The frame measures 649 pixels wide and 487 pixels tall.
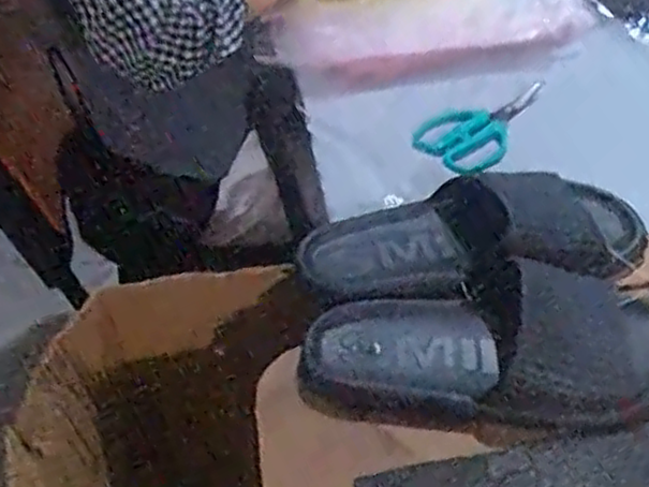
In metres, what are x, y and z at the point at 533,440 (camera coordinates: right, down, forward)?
(0.142, 0.134, 0.531)

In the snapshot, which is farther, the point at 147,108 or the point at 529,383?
the point at 147,108

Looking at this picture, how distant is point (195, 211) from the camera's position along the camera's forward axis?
3.185 feet

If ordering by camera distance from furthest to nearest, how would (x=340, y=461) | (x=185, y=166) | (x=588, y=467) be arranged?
1. (x=185, y=166)
2. (x=340, y=461)
3. (x=588, y=467)

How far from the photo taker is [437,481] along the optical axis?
0.53 m

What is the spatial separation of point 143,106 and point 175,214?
161mm

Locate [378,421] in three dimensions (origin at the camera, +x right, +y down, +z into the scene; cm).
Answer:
(3.9, 12.7, 56.6)

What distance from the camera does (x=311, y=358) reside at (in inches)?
22.80

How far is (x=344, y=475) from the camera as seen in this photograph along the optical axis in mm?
570

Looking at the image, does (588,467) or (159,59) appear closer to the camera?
(588,467)

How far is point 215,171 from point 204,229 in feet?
0.26

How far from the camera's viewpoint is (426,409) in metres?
0.56

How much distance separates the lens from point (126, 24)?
74.5 cm

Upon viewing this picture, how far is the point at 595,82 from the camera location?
0.86 m

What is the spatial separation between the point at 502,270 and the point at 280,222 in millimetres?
432

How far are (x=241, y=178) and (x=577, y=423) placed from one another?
0.54m

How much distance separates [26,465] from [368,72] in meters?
0.50

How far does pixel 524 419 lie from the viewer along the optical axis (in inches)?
21.18

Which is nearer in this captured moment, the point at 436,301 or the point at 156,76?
the point at 436,301

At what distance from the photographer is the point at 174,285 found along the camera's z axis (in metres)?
0.72

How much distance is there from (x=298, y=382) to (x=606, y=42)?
53.3 centimetres

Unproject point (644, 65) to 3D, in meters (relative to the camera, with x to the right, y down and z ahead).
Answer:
(0.352, -0.196, 0.857)

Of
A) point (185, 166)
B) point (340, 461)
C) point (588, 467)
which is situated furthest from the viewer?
point (185, 166)
